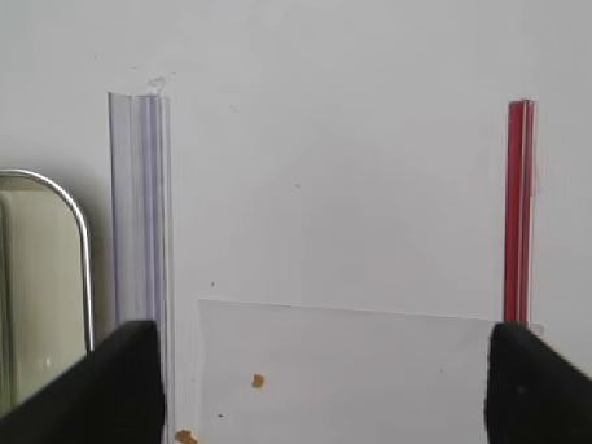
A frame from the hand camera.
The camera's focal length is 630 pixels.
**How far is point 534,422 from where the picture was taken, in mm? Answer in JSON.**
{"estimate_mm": 96}

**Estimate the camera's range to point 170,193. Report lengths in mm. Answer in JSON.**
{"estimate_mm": 290}

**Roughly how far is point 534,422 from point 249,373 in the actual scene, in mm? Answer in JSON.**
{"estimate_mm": 215}

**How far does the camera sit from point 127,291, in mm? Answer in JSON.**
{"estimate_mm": 296}

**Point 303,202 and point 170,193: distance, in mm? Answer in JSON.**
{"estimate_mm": 61}

